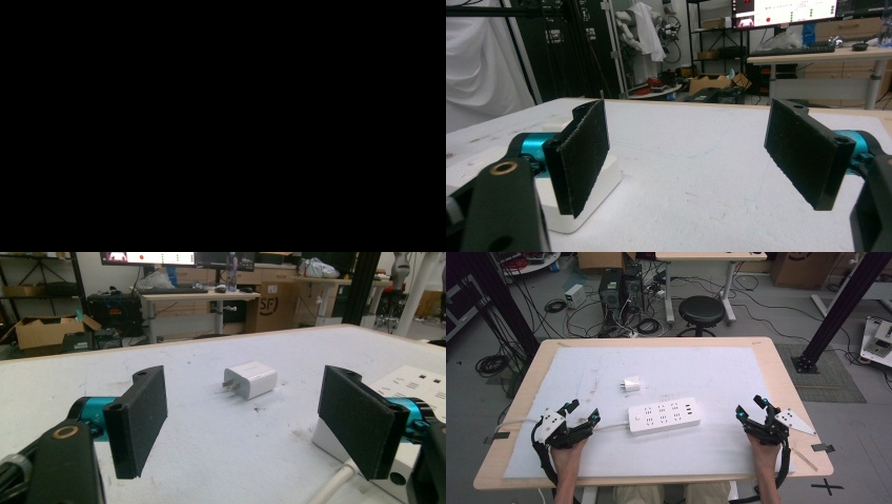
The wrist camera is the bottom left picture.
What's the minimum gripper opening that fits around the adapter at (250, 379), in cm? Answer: Approximately 6.1 cm
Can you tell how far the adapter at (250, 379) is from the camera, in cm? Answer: Approximately 25.8 cm
